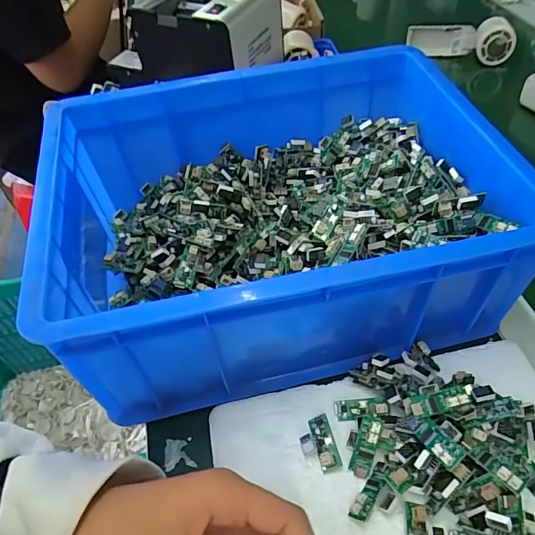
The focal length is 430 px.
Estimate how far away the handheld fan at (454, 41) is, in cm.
71.0
